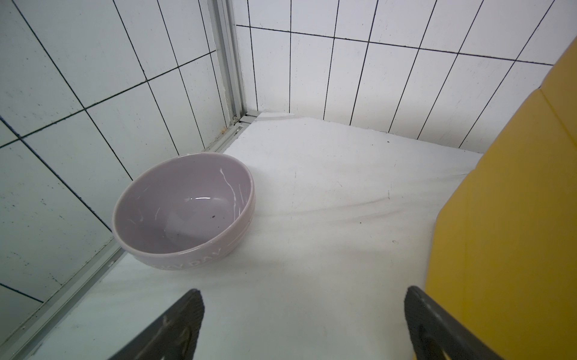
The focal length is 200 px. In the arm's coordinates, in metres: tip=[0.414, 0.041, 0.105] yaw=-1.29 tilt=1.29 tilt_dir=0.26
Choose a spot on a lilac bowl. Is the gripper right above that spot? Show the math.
Lilac bowl: pixel (183, 214)
Going straight down, the gripper lands at: (290, 342)
Error right in the image ≈ -0.118 m
Error up in the image ≈ 0.103 m
Image right, in the arm's axes = (cos(yaw), sin(yaw)) = (cos(-1.29), sin(-1.29)) = (0.277, -0.961)
Image up, in the arm's axes = (-sin(yaw), cos(yaw)) = (0.961, 0.277)
Move = error right * image right + error up * image up = -0.118 * (0.277, -0.961) + 0.103 * (0.961, 0.277) = (0.066, 0.142) m
Target = tip + move = (0.414, 0.041) + (0.066, 0.142) = (0.480, 0.183) m
Distance to move = sqrt(0.066^2 + 0.142^2) = 0.157 m
Lined up (within 0.02 m)? 0.157 >= 0.02, so no
